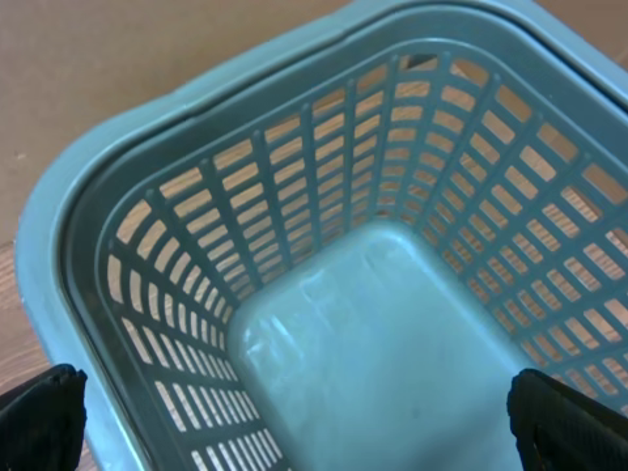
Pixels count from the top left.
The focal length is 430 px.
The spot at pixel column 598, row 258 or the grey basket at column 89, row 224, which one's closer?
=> The grey basket at column 89, row 224.
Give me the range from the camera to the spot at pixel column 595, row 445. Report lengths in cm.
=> 6.9 cm.
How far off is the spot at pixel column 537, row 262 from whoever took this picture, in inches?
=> 13.0 in.
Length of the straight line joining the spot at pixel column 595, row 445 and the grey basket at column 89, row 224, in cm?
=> 20.7 cm.
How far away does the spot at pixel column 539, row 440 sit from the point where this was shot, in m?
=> 0.084 m.
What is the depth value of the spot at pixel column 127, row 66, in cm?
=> 37.4 cm.
